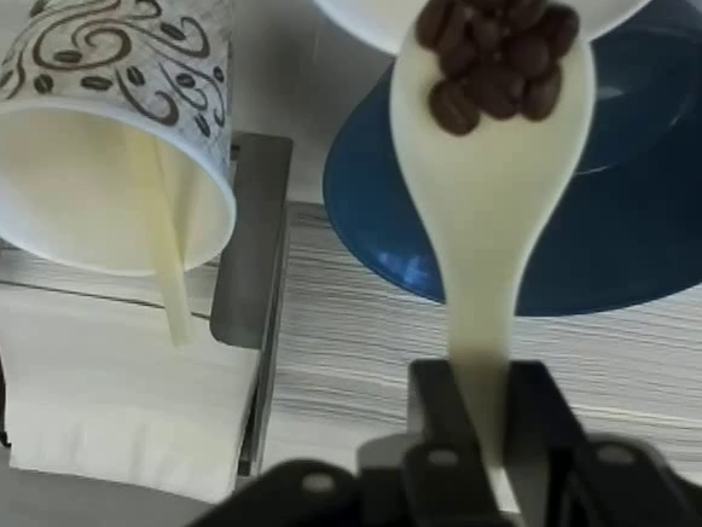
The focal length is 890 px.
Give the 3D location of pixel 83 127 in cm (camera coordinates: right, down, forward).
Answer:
(-9.2, -4.7, 30.4)

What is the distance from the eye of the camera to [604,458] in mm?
126

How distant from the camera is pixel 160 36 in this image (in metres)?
0.266

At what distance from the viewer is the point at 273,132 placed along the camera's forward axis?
0.412 m

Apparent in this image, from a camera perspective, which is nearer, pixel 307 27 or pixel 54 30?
pixel 54 30

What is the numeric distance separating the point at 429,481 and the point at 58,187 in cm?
22.0

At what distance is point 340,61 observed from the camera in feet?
1.229

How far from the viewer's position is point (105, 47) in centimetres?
25.5

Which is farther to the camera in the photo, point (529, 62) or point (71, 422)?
point (71, 422)

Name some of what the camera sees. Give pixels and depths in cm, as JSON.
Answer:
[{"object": "cream plastic spoon", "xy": [489, 214], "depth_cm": 17.1}]

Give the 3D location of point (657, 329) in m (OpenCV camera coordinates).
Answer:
(0.158, 0.034, 0.461)

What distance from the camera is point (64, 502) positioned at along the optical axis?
0.480 m

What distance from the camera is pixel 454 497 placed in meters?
0.114

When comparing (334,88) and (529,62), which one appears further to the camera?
(334,88)

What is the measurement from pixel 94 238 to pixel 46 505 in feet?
0.769

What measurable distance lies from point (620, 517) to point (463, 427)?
34 millimetres

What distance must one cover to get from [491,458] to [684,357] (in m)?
0.328

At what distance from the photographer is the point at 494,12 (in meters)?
0.172
